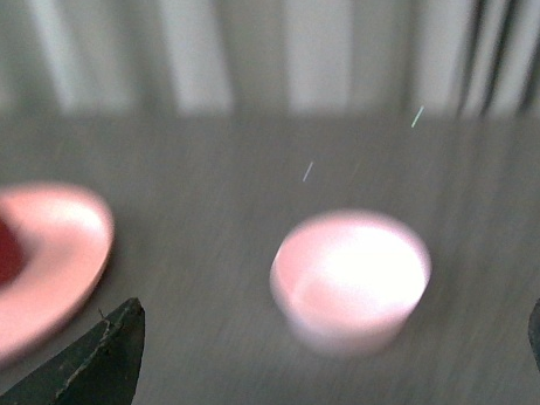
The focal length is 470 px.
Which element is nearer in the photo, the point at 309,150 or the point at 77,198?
the point at 77,198

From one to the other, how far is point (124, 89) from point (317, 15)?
12.87 inches

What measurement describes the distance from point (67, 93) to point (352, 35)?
1.472 ft

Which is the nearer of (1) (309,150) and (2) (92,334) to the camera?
(2) (92,334)

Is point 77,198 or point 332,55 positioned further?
point 332,55

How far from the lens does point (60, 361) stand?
0.262ft

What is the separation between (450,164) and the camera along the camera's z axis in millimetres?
532

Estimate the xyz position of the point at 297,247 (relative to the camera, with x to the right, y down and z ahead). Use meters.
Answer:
(0.024, 0.039, 0.403)

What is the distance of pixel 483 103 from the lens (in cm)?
65.1

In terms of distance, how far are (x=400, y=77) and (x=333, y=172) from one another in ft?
0.784

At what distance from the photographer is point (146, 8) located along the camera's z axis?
0.689 m

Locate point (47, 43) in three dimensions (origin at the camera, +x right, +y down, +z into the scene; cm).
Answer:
(-33.6, -24.0, 72.2)

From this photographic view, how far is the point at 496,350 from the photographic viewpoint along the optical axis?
33.4 centimetres

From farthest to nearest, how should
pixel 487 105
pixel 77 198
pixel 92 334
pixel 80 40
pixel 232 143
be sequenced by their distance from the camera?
pixel 80 40, pixel 487 105, pixel 232 143, pixel 77 198, pixel 92 334

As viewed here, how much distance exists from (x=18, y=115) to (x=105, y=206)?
297 millimetres

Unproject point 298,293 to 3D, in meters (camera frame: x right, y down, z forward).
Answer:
(0.024, 0.075, 0.386)

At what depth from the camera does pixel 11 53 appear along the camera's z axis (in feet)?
2.497

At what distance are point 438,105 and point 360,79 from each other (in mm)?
119

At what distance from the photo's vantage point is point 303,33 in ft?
2.124

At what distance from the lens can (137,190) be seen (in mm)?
527

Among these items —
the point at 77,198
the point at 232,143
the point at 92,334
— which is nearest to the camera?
the point at 92,334

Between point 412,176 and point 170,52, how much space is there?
1.362ft

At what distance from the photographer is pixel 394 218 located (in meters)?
0.460
